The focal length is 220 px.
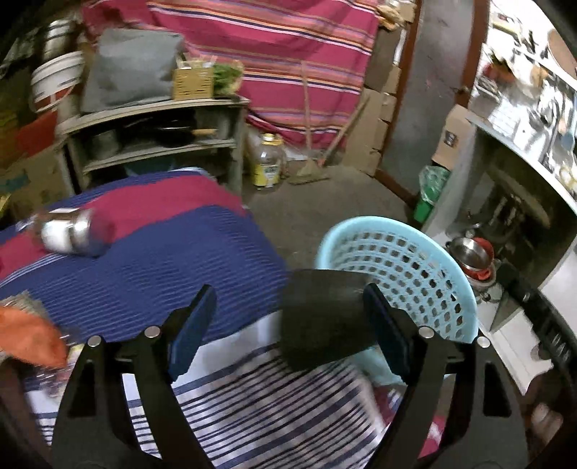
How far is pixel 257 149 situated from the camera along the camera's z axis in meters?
1.163

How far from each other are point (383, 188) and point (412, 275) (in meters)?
1.422

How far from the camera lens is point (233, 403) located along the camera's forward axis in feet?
0.422

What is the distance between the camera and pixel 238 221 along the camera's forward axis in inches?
11.07

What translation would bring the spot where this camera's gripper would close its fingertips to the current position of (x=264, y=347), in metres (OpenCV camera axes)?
(-0.020, 0.063, 0.038)

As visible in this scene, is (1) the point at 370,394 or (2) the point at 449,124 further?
(2) the point at 449,124

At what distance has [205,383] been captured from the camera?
0.137m

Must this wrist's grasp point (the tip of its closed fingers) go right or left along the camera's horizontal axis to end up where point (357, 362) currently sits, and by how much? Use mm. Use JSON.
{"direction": "right", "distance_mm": 59}

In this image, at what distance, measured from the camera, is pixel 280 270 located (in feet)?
0.791

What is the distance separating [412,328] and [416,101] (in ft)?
5.511

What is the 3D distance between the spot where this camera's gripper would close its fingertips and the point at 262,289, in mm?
90

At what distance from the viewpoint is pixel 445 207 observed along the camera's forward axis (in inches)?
31.10

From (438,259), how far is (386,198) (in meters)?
1.302

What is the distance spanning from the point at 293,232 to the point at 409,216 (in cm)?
86.1

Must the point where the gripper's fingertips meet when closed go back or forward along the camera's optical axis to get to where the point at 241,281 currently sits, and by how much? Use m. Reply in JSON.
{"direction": "forward", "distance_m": 0.086}

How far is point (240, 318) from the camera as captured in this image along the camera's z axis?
187 millimetres

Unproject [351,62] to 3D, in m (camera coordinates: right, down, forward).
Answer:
(0.440, -1.168, 1.179)

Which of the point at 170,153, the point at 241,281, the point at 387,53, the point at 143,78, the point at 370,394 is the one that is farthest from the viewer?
the point at 387,53

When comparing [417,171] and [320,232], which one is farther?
[417,171]

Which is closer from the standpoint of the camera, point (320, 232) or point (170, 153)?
point (170, 153)

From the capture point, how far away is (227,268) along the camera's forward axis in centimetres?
22.5

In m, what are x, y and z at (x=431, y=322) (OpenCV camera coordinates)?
(0.239, 0.153, 0.293)

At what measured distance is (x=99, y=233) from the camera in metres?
0.196

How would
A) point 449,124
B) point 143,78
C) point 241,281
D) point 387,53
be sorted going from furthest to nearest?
point 387,53
point 449,124
point 143,78
point 241,281

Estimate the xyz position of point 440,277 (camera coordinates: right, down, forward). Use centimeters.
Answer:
(25.5, 7.9, 30.3)

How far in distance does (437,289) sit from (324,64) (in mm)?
1448
